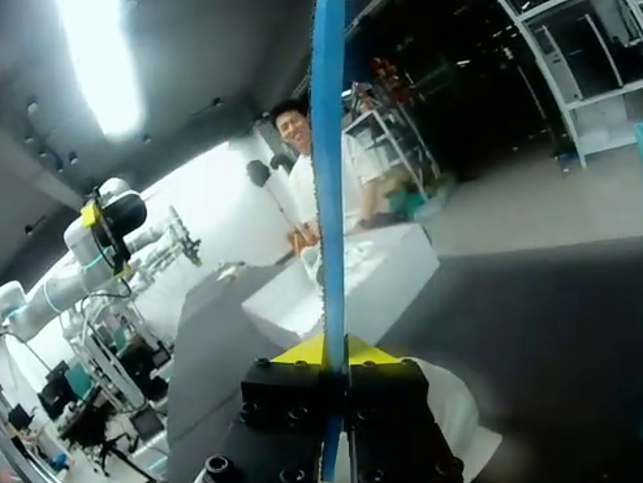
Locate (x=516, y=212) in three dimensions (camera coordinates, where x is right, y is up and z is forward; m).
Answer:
(1.603, 0.229, 1.857)

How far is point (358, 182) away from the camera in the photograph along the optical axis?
1.321 meters

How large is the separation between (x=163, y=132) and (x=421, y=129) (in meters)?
4.219

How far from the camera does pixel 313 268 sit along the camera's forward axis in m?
0.650

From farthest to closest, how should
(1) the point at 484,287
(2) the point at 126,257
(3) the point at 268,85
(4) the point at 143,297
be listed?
(3) the point at 268,85 > (4) the point at 143,297 > (2) the point at 126,257 > (1) the point at 484,287

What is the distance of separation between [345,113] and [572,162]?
113.34 inches

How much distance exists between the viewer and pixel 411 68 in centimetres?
354.2

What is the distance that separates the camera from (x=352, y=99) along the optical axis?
321.4 cm

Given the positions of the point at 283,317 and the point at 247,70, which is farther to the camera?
the point at 247,70

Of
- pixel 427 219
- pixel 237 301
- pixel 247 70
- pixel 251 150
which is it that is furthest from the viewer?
pixel 251 150

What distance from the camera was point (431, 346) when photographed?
31.9 cm

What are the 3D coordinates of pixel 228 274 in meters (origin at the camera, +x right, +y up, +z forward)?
(-0.679, -0.237, 1.920)

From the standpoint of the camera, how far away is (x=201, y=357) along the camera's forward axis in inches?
31.70

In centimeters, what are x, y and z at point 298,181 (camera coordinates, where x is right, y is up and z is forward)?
(-12.9, 33.0, 150.0)

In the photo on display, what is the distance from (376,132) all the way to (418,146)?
1.839 ft

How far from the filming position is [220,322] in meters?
1.053

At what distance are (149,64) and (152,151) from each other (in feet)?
6.735

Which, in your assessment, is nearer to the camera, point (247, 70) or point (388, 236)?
point (388, 236)

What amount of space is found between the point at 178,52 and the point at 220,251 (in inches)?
123.31

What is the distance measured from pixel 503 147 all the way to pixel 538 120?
770 mm

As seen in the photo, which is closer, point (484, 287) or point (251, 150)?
point (484, 287)

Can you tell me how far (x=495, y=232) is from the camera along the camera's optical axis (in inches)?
73.04

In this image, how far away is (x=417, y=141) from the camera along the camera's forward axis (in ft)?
10.278
